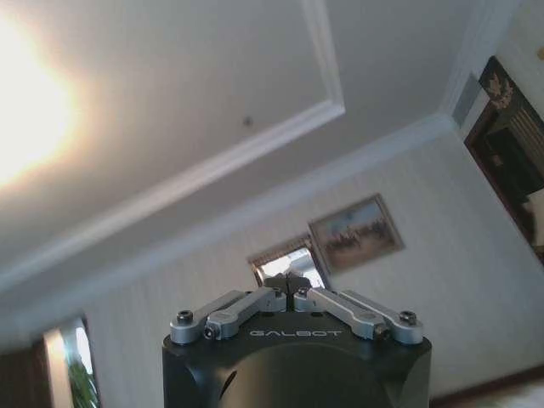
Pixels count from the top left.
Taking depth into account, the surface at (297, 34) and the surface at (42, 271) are 3.5 m apart.
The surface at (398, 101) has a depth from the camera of 2.9 m.
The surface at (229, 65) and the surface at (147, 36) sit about 0.5 m from each other.
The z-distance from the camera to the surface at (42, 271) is 3.5 m.
